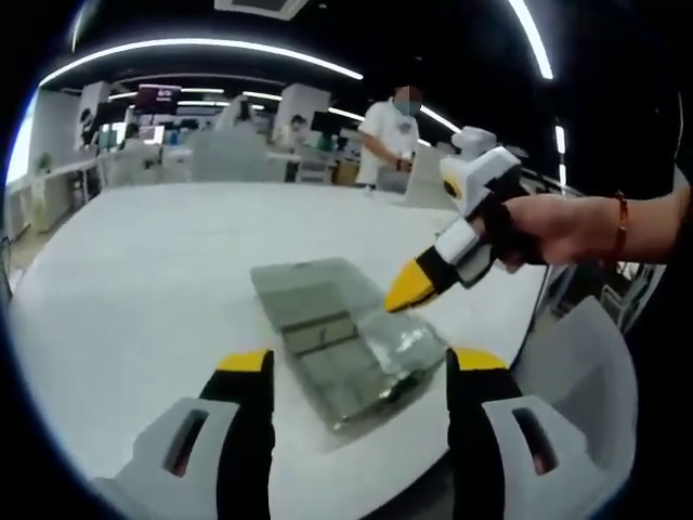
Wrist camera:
Along the viewing direction, how far away is the spot at (303, 294)? I need it in inches. Digits only.
12.0
Let me know the depth of the spot at (276, 61). I need it in inches. Digits only.
123.3
how far away is the spot at (284, 194) from the camera in this shot
I need it in inches. Digits only.
35.6
does the spot at (485, 194) sit further than 10 in away from the lens
Answer yes or no.
No
The spot at (249, 187) is how far from the camera? I need it in inches. Digits only.
35.8
Which of the spot at (324, 83) and the spot at (401, 135) is at the greater distance from the camera?
spot at (324, 83)
Distance from the spot at (284, 194) to the spot at (485, 194)? I need it in inches. Digits only.
34.1
